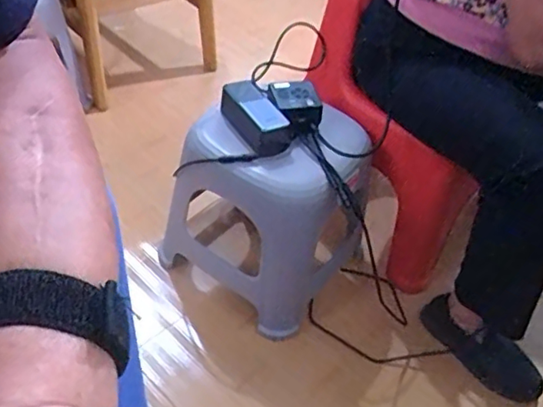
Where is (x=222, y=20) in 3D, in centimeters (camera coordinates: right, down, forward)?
(-13.6, -50.9, 164.3)

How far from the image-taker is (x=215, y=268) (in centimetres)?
103.6

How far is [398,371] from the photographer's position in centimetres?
102.4

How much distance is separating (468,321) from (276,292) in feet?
1.15

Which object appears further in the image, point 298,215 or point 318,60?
point 318,60

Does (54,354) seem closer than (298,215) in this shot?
Yes

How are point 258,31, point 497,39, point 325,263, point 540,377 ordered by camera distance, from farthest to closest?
point 258,31
point 325,263
point 540,377
point 497,39

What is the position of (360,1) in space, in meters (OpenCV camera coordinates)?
(0.148, -0.336, 0.979)

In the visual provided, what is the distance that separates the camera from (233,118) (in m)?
0.92

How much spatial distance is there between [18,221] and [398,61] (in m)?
0.84

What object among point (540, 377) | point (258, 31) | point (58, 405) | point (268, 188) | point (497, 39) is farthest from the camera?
point (258, 31)

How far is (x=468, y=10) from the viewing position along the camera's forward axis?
2.791ft

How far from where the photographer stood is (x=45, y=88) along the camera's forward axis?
0.876 ft

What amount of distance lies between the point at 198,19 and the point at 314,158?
0.79 m

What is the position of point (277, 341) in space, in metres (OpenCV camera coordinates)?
(0.010, 0.241, 1.022)

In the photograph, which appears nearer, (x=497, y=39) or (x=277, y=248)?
(x=497, y=39)

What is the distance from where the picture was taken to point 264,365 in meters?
1.00

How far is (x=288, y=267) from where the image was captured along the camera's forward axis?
0.95m

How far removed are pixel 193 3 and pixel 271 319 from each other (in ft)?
2.93

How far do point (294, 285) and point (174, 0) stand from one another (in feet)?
3.08

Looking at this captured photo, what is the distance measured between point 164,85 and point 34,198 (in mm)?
1388

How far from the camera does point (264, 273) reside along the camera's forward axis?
0.97 meters

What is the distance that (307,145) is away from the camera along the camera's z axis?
35.72 inches
